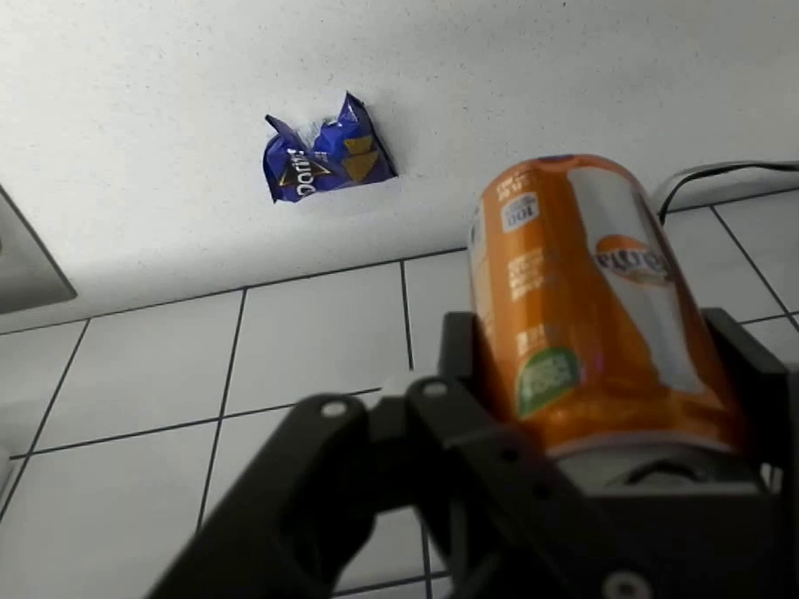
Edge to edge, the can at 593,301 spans 4.9 cm.
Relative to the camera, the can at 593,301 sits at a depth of 13.5 cm.
